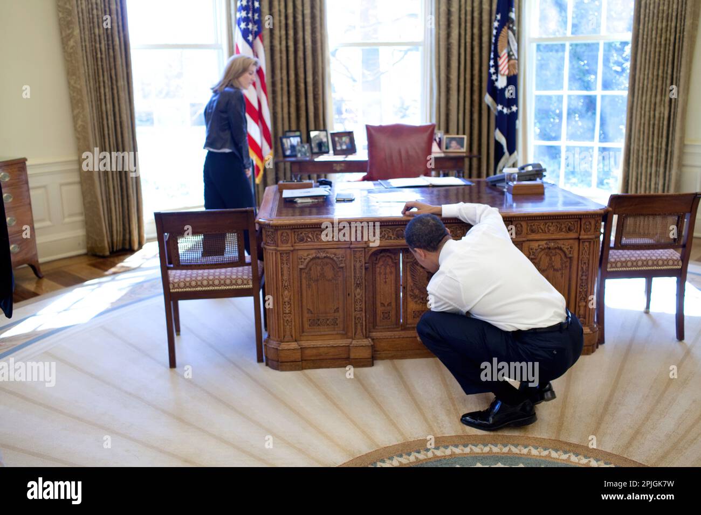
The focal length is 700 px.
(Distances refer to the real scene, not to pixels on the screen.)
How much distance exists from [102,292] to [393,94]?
358cm

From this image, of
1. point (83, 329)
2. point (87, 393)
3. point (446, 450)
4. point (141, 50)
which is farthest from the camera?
point (141, 50)

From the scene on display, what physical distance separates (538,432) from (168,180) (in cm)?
496

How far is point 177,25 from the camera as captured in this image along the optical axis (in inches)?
262

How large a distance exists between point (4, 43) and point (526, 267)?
15.4ft

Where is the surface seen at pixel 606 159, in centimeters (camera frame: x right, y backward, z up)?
(260, -711, 99)

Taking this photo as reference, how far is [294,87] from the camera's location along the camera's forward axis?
6.74 meters

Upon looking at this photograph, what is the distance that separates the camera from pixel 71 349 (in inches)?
163

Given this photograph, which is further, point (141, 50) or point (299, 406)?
point (141, 50)

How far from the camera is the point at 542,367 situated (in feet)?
9.68

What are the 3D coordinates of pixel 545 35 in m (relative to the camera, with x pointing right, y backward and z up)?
(1.95, -7.02, 2.22)

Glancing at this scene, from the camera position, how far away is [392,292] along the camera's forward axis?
3.79m

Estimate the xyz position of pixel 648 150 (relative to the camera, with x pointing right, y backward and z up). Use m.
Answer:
(2.79, -6.57, 1.01)

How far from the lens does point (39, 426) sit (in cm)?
323

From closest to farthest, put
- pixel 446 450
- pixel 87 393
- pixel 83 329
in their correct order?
pixel 446 450
pixel 87 393
pixel 83 329

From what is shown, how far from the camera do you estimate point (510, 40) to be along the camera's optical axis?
6.64m

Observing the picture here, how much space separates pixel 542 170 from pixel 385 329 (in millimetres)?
1521

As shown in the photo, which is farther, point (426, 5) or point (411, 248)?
point (426, 5)

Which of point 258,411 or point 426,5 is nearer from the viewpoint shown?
point 258,411

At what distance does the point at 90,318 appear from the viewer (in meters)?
4.64

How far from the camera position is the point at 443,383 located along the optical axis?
3.62 m

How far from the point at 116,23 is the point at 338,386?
13.3 ft

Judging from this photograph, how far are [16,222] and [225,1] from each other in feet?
9.33
